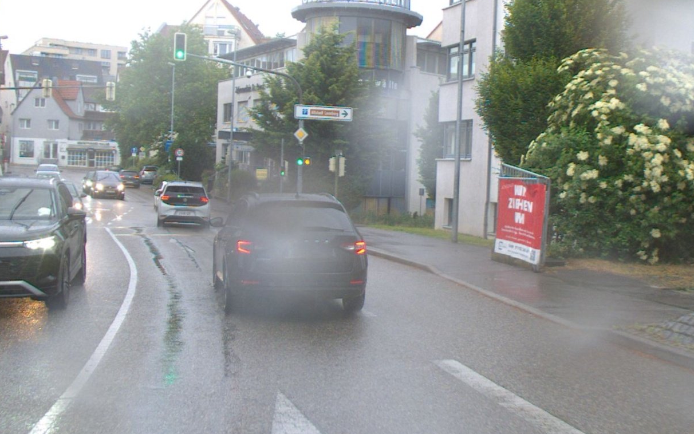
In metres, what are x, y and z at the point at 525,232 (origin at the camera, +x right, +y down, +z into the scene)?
(3.62, 0.31, 18.58)

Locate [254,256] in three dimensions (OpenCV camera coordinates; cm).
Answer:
(-106, 43, 1073)

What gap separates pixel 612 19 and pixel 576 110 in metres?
3.14

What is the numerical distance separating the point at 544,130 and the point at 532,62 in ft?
7.40

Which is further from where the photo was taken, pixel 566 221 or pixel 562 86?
pixel 562 86

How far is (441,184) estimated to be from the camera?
37307 millimetres

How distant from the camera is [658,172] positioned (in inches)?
734

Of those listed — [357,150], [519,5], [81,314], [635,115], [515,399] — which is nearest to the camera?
[515,399]

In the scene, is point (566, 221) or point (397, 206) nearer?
point (566, 221)

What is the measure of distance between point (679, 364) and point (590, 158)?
13.3 m

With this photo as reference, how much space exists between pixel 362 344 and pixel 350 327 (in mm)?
504

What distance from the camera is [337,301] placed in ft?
35.4

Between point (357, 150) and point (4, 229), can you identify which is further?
point (357, 150)

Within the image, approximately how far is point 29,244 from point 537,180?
12.4 meters

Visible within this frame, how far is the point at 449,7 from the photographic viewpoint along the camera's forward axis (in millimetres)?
37385

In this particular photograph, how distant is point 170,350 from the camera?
9.21 metres

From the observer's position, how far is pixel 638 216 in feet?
66.3

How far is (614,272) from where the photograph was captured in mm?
18259

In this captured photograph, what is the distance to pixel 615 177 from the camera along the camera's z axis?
807 inches

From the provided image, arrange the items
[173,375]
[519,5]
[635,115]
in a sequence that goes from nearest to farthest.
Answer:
[173,375] < [635,115] < [519,5]

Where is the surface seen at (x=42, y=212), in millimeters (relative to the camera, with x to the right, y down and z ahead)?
(-3947, -62, 12325)

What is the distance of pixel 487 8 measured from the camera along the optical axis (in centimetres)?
3376

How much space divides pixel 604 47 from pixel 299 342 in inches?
611
